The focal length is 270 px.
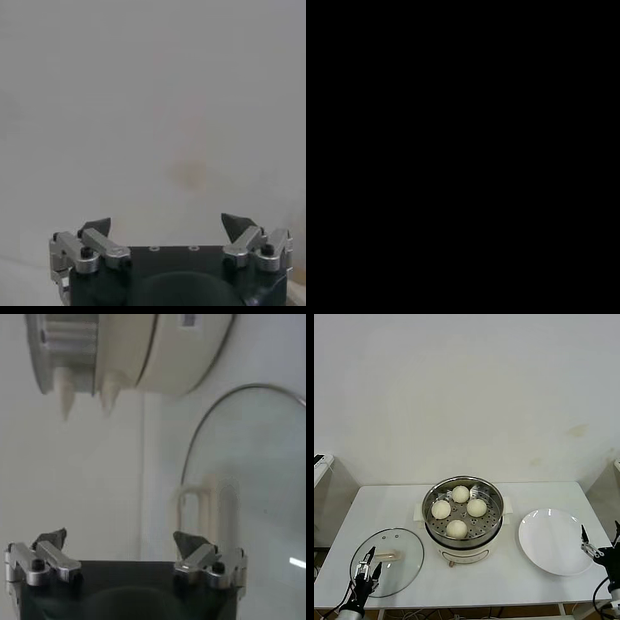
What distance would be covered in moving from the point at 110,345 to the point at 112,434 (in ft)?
1.30

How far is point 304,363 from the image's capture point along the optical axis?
230 mm

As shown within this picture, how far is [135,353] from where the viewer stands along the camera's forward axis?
0.32 meters

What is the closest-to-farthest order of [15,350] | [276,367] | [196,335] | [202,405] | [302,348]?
[302,348]
[276,367]
[196,335]
[202,405]
[15,350]

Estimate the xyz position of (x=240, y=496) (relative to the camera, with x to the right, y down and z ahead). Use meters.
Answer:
(0.090, 0.031, 0.306)

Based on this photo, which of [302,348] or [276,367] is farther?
[276,367]

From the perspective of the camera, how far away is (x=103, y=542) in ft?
2.25

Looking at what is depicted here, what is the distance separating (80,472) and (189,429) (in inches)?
13.54

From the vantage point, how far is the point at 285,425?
24.8cm

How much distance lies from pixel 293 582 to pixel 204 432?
202 mm

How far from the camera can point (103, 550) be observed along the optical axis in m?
0.69

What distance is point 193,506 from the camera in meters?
0.41

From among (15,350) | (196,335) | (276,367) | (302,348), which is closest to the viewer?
(302,348)

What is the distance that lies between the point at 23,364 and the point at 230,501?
1.904ft

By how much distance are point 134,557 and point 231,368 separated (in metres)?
0.53

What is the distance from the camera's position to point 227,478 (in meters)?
0.33

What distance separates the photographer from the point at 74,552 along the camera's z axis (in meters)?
0.67

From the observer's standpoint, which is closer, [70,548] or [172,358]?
[172,358]

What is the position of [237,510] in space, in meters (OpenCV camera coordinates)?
(0.089, 0.047, 0.312)

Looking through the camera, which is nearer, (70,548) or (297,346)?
(297,346)

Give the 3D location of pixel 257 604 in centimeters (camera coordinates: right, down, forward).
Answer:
(9.9, 13.3, 28.1)

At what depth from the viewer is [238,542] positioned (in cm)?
31.1

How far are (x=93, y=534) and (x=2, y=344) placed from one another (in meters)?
0.52
